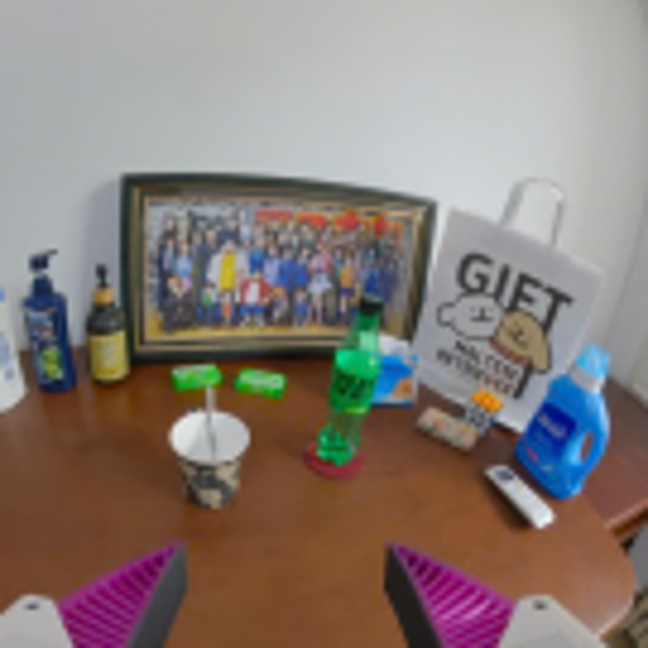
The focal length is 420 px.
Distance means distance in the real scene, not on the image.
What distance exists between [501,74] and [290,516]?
103.8 centimetres

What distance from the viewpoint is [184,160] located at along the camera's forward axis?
704mm

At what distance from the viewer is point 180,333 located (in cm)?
76.0

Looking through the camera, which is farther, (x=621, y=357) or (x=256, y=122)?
(x=621, y=357)

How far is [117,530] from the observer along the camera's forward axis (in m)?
0.410

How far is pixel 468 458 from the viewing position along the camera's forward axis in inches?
25.61

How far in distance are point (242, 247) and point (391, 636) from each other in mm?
662

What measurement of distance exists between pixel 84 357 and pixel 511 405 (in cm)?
83.6

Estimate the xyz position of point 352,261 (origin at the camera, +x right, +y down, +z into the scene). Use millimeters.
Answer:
(59, -128, 847)

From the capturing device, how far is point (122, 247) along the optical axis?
66.4 centimetres

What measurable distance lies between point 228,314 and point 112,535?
1.532ft

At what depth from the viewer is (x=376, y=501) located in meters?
0.533

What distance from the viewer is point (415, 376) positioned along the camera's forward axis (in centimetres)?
74.8

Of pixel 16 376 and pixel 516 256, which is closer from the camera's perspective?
pixel 16 376

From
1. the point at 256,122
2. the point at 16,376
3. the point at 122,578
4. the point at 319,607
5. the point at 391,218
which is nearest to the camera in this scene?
the point at 122,578

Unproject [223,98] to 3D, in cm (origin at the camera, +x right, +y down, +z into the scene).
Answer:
(-17.1, -42.2, 67.4)

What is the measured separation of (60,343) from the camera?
0.587 meters

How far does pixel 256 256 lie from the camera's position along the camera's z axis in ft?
2.540

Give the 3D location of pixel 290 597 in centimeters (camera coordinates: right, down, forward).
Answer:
(-3.2, 28.9, 37.8)

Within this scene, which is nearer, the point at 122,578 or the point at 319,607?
the point at 122,578

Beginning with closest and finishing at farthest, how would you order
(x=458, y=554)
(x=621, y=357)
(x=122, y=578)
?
1. (x=122, y=578)
2. (x=458, y=554)
3. (x=621, y=357)

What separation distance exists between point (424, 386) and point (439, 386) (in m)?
0.032

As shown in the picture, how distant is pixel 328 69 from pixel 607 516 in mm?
1042
